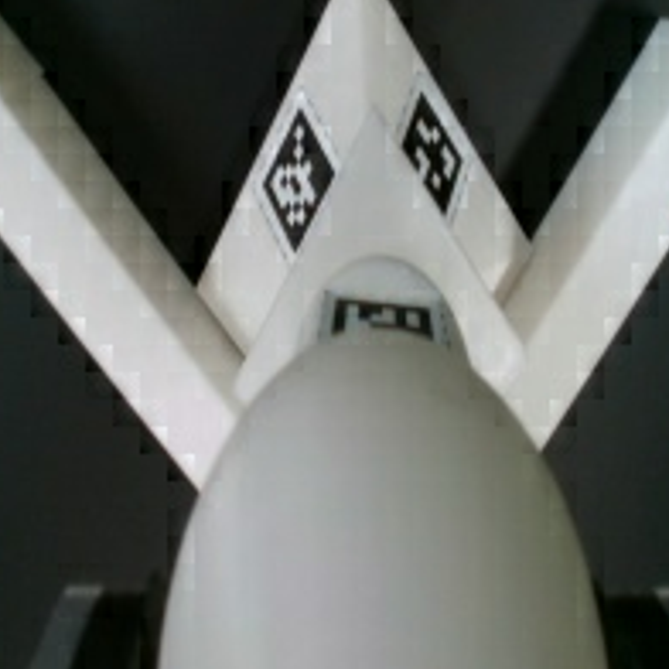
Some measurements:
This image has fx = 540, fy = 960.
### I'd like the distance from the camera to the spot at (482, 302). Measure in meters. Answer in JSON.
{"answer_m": 0.136}

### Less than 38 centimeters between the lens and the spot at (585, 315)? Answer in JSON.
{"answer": true}

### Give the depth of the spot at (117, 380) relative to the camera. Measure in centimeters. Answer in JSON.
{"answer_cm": 17.0}

